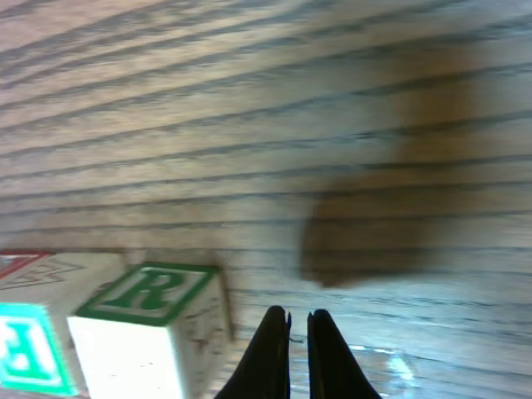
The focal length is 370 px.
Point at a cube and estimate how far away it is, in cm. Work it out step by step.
Location: (150, 325)
Edges: (71, 330), (228, 330)
Size in pixels = 228 - 71 = 157 px
Actual size: about 4.3 cm
Depth = focal length * actual size / size in pixels = 370 * 4.3 / 157 = 10.1 cm
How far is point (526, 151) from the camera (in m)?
0.084
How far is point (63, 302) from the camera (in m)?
0.103
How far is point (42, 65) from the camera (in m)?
0.109
